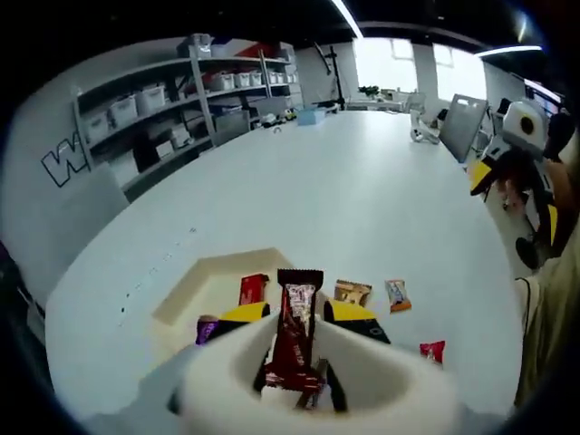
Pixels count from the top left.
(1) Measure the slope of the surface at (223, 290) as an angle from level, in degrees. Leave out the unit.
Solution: 2
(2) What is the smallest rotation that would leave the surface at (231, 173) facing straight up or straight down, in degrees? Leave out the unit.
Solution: 0
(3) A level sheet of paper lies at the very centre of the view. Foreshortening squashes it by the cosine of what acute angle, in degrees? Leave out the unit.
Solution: 54
